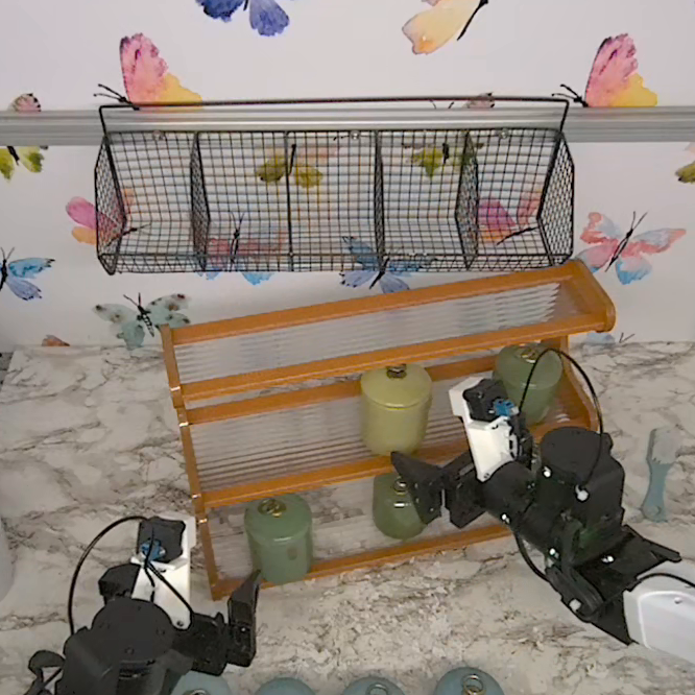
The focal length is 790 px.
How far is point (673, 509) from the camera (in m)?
1.058
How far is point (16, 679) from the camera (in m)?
0.910
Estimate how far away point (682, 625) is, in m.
0.574
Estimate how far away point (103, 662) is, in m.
0.523
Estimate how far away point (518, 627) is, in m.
0.954
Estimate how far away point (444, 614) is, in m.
0.966
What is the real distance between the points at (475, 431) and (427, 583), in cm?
33.0
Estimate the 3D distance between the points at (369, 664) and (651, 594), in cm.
40.5
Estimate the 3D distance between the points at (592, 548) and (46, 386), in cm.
86.1
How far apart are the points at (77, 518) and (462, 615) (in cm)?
52.0
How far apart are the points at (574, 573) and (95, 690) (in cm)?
38.9
